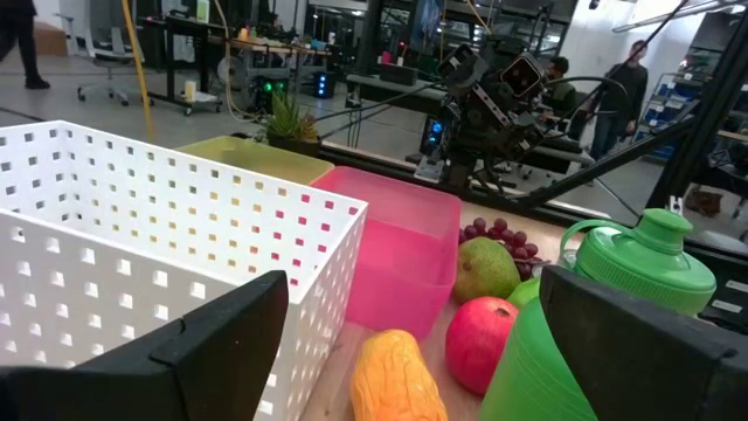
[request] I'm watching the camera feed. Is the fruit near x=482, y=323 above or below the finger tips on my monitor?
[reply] below
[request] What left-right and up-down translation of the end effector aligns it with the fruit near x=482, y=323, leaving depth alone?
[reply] right 70 millimetres; down 122 millimetres
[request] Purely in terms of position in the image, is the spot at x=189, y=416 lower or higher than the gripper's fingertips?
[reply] lower
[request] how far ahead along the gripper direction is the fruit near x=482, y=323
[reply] 148 millimetres
